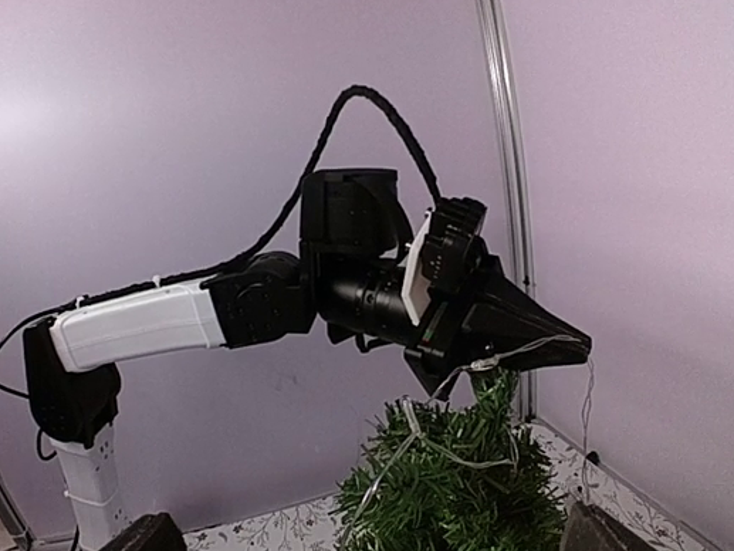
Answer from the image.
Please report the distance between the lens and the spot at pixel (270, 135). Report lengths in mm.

687 millimeters.

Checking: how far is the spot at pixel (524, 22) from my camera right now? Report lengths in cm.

68.2 centimeters.

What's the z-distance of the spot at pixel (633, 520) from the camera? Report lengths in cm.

57.3 centimeters.

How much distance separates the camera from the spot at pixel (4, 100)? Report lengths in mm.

543 millimeters.

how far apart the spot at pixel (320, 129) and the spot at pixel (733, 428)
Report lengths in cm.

71.1 centimeters.

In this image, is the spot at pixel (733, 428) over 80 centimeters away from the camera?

No.

